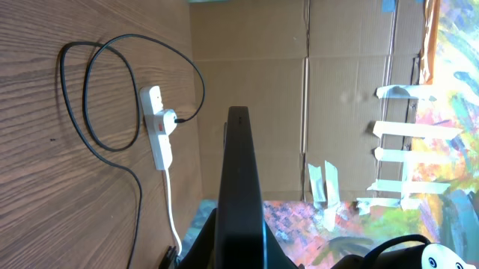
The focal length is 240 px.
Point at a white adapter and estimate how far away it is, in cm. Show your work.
Pixel: (160, 116)
Endpoints: (148, 130), (176, 123)
Apparent span = √((176 − 148)² + (130 − 123)²) = 29 px
Real span ≈ 6.5 cm
Distance = focal length × real span / apparent span = 240 × 6.5 / 29 = 53.8 cm
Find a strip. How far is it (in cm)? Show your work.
Pixel: (403, 129)
Endpoints: (373, 128), (461, 131)
Apparent span = √((461 − 373)² + (131 − 128)²) = 88 px
Real span ≈ 33.3 cm
Distance = focal length × real span / apparent span = 240 × 33.3 / 88 = 90.8 cm
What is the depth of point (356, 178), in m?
1.026
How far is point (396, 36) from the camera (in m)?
0.869
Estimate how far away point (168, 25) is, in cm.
68.7
